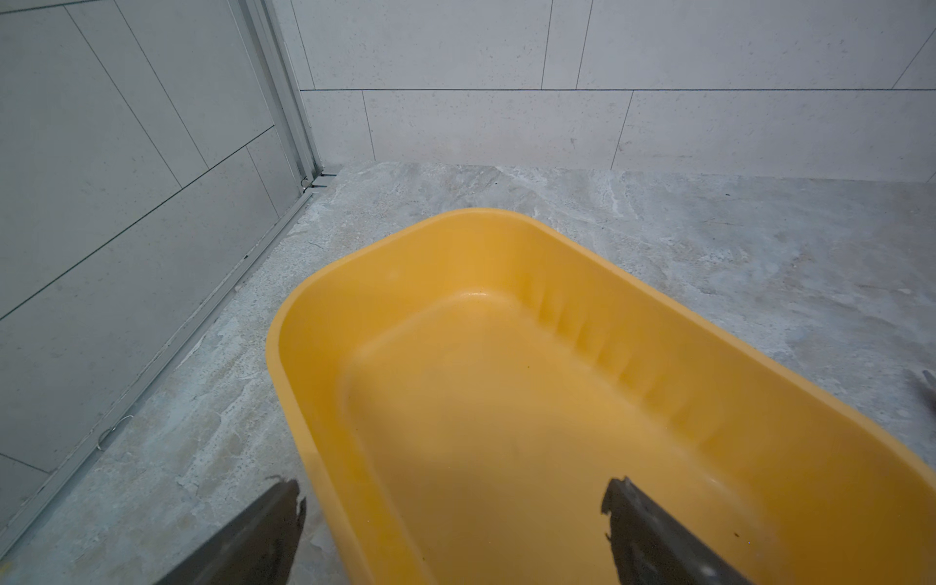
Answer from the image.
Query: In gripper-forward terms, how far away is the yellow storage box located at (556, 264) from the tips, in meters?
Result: 0.124 meters
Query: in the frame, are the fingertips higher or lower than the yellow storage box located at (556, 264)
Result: lower
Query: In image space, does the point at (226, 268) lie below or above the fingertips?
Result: above
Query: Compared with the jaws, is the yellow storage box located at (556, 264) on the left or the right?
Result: right
